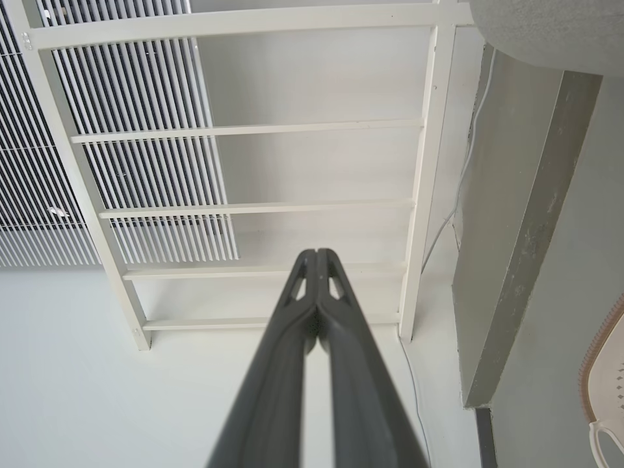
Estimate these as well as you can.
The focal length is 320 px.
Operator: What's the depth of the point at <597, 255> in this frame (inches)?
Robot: 21.5in
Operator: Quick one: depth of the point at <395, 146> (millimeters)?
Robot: 957mm
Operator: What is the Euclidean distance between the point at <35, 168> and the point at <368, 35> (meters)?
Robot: 1.025m
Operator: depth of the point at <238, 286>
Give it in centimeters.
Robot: 104.8cm
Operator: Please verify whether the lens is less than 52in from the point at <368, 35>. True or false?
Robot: true
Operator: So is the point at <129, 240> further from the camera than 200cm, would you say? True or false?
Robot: false
